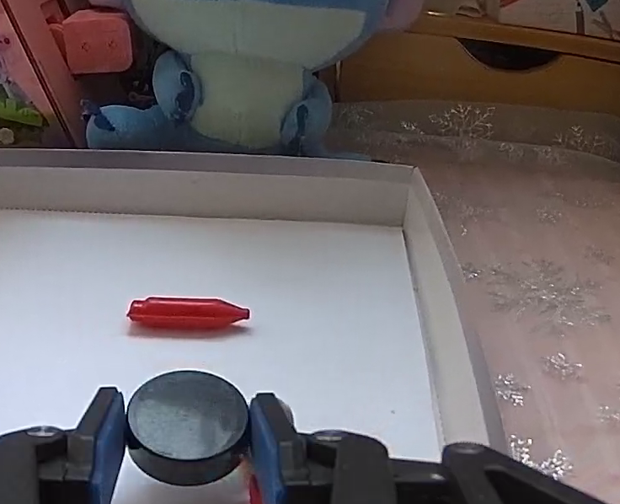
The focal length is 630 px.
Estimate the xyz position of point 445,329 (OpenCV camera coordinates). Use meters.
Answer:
(0.049, 0.027, 0.220)

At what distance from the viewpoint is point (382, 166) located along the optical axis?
0.979 ft

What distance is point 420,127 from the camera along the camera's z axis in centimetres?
39.3

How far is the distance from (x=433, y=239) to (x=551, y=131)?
7.63 inches

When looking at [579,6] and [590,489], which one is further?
[579,6]

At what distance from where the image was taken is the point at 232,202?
302mm

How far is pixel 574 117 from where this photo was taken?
397mm

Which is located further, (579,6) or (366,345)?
(579,6)

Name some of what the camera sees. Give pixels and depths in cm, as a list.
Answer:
- red capsule (189, 313): 23.0 cm
- black round cap (189, 426): 12.9 cm

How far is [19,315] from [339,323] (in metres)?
0.13

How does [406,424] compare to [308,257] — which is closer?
[406,424]

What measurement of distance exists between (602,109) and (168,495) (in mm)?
378

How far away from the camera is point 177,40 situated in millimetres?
302

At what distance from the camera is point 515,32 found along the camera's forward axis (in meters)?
0.39

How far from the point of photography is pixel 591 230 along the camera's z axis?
12.91 inches

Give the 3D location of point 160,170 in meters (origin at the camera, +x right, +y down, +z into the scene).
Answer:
(-0.072, -0.040, 0.296)

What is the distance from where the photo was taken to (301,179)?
0.982ft

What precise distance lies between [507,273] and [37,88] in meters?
0.26
